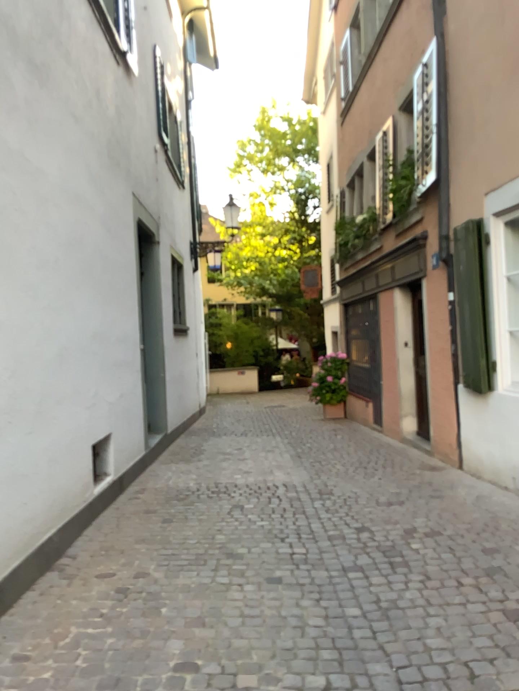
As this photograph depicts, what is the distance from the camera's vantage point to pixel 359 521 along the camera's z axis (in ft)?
13.8

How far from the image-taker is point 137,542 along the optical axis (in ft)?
12.3

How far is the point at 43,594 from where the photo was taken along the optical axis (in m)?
2.99

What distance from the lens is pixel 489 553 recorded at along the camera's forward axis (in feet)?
11.1

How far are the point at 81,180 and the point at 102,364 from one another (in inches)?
59.4

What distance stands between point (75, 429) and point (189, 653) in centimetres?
209

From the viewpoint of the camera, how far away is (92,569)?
10.9 feet

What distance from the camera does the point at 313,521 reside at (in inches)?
166

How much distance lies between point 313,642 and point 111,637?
89 centimetres

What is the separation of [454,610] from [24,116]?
3.52m

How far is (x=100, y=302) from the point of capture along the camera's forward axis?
4844mm

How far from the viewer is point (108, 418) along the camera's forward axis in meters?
4.92

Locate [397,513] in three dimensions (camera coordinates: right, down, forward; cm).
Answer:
(106, 133, 433)

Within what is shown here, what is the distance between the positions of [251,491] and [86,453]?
149 centimetres

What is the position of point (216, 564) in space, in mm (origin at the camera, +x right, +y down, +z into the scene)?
(-249, 1342, 3379)

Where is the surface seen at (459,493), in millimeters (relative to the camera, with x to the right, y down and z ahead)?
(1689, 1312, 4789)

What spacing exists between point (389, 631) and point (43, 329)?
2.54 m

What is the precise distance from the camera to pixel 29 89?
347cm
